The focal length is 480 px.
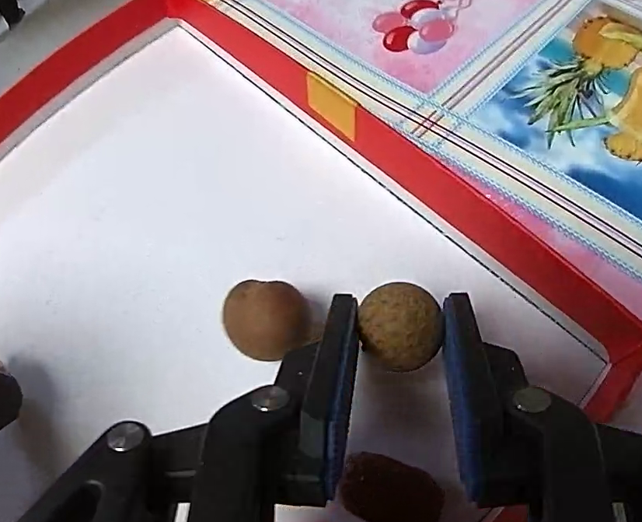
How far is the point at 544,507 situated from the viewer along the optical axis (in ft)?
0.176

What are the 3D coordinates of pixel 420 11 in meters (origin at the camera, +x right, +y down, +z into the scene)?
(0.046, -0.121, 0.207)

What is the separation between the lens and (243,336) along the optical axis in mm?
123

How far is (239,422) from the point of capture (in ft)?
0.250

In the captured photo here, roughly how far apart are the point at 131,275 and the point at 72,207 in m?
0.048

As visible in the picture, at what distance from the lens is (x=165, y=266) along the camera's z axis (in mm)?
155

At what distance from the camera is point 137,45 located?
213 mm

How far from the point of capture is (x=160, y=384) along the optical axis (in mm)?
137

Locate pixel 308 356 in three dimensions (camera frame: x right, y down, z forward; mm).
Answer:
(-3, 20, 99)

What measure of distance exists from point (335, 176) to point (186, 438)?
0.342ft

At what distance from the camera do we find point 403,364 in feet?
0.374

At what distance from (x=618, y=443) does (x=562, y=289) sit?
2.15 inches

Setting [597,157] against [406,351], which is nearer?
[406,351]

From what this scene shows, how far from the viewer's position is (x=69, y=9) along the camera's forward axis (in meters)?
1.933

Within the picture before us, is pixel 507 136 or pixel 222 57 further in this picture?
pixel 222 57

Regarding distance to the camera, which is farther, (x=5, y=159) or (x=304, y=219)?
(x=5, y=159)

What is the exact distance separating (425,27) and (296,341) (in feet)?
0.524
